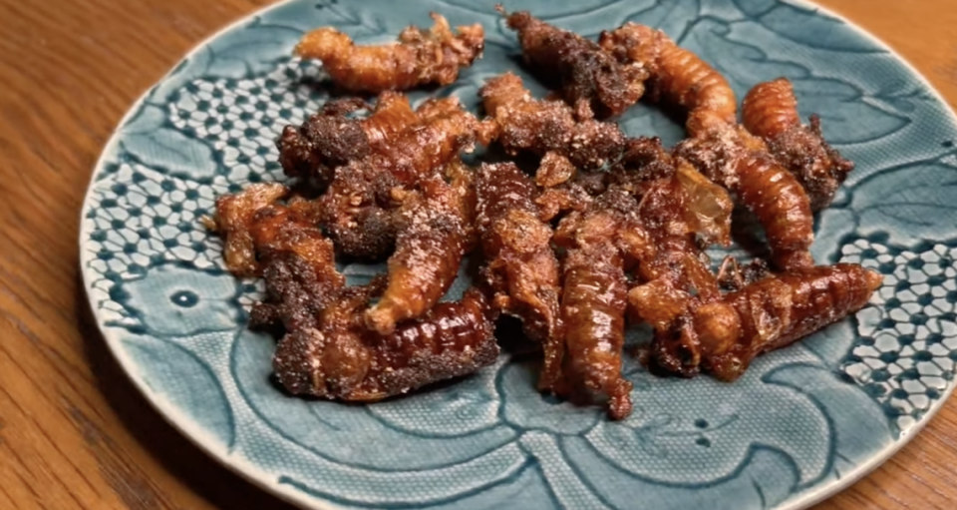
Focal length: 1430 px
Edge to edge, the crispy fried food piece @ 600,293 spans 0.5 inches.
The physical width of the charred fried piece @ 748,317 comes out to 0.5 inches.
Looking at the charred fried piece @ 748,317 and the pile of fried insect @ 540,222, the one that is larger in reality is the pile of fried insect.
